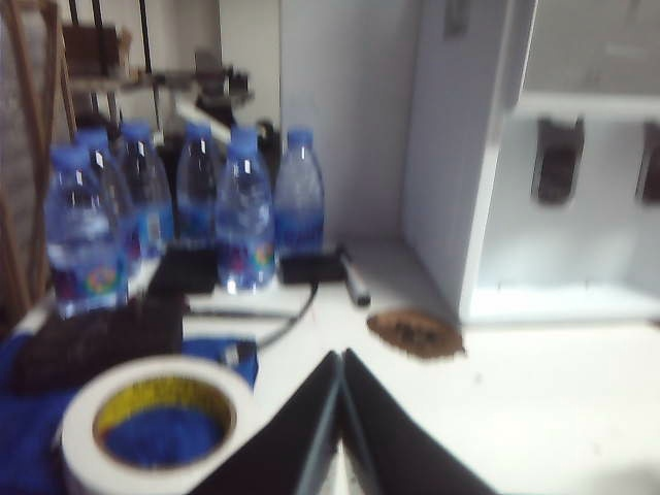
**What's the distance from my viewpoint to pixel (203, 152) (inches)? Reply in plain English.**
Looks like 25.0 inches.

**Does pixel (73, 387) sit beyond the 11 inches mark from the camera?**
yes

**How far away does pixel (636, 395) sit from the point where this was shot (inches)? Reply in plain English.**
16.0 inches from the camera.

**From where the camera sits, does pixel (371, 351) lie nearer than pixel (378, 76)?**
yes

